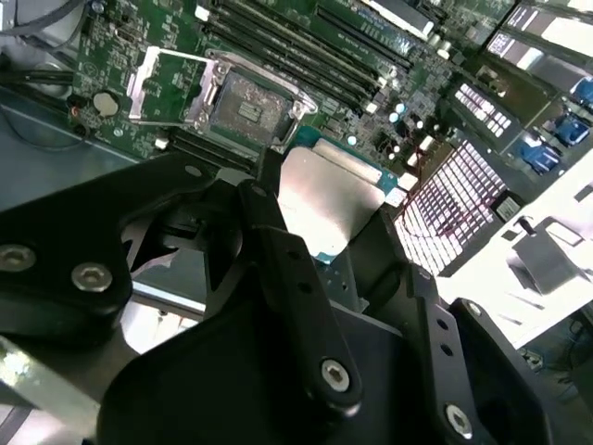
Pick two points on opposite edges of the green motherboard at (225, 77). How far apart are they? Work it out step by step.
Real size ≈ 31.3 cm
Endpoints: (76, 71), (445, 87)
Size in pixels = √((445 - 76)² + (87 - 71)²) = 369 px
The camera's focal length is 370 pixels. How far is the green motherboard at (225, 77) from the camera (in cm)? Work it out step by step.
Depth = focal length · real size / size in pixels = 370 · 31.3 / 369 = 31.4 cm
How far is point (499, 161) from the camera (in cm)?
25.4
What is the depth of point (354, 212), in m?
0.15
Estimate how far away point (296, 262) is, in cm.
8.7
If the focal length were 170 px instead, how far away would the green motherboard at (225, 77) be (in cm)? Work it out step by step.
Depth = focal length · real size / size in pixels = 170 · 31.3 / 369 = 14.4 cm
